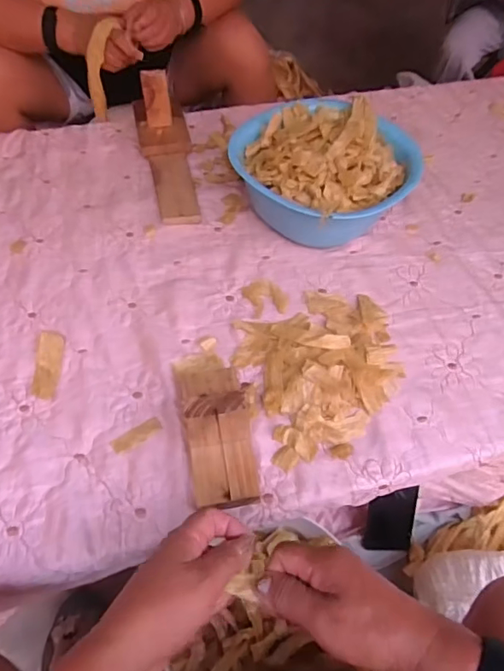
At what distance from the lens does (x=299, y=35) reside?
1999 mm

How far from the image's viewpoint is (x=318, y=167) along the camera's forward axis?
2.368 feet

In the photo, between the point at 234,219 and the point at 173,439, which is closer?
the point at 173,439

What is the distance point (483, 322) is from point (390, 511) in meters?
0.363

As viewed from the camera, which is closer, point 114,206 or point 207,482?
point 207,482

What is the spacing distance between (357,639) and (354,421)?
0.291m

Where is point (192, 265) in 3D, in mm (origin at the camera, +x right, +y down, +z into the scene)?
(-86, -101, 739)

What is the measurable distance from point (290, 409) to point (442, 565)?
384 millimetres

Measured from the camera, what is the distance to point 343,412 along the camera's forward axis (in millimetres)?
609

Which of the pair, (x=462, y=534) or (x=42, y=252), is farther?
(x=462, y=534)

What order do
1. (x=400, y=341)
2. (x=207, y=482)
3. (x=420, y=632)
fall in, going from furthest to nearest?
1. (x=400, y=341)
2. (x=207, y=482)
3. (x=420, y=632)

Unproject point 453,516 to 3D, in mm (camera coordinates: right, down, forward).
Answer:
(347, 313, 882)

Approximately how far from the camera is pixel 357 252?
783mm

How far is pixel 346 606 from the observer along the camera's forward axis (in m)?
0.349

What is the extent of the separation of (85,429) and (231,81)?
2.631 ft

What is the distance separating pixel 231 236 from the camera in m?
0.786

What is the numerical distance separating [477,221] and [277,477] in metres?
0.538

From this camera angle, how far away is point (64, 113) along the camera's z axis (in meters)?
1.058

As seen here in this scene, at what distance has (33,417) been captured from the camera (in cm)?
59.8

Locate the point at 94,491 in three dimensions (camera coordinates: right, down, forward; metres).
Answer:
(-0.169, 0.167, 0.547)

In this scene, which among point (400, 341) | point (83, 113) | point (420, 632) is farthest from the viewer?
point (83, 113)

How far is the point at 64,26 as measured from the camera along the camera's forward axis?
34.42 inches

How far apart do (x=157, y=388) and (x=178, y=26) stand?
2.170 feet
